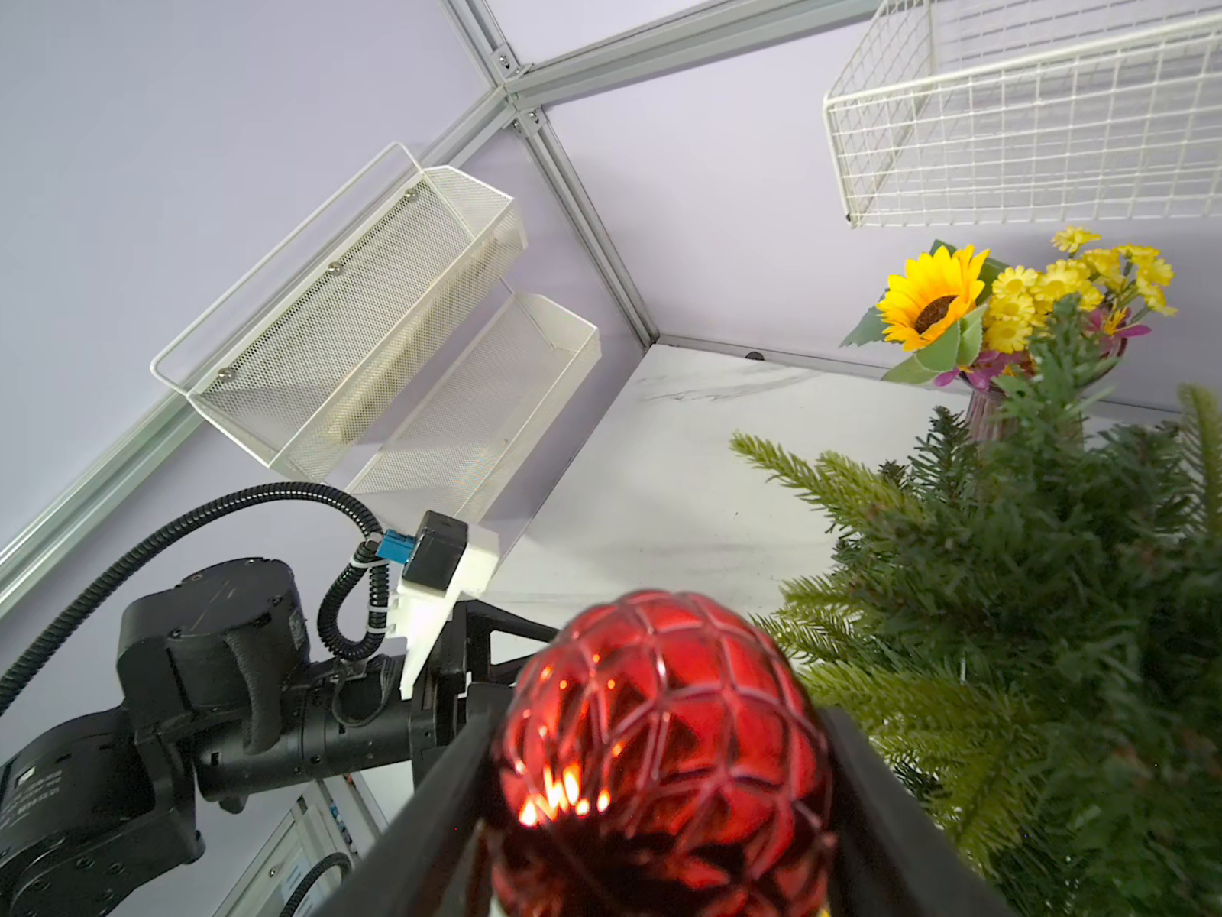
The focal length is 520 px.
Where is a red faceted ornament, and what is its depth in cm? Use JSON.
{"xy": [659, 743], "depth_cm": 6.9}
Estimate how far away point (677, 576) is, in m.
0.615
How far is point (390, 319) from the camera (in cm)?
54.9
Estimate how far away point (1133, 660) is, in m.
0.110
